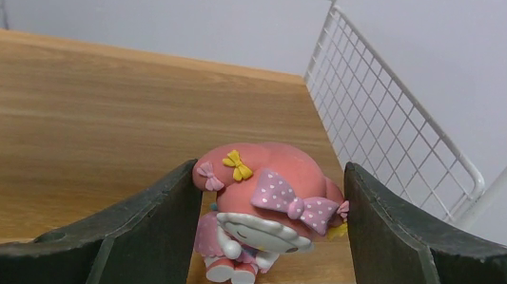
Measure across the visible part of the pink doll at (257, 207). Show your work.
True size ≈ 4.2 cm
Endpoints: (221, 146), (284, 252)
Size in the image = sqrt((284 - 221)^2 + (252 - 146)^2) = 123 px
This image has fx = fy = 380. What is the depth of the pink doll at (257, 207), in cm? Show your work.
Depth = focal length * true size / size in the image = 380 * 4.2 / 123 = 13.0 cm
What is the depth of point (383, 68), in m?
0.21
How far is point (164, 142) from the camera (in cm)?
20.9
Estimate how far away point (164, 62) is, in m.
0.28
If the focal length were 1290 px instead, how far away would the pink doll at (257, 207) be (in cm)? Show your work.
Depth = focal length * true size / size in the image = 1290 * 4.2 / 123 = 44.0 cm
